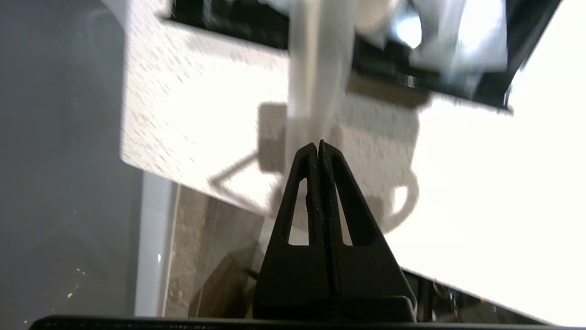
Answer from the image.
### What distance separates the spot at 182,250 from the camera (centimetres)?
65.7

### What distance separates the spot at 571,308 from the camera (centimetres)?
22.6

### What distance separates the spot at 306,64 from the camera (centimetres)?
18.6

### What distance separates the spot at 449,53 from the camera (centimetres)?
16.7

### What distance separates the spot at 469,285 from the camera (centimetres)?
24.0

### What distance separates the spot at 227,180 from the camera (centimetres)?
26.6

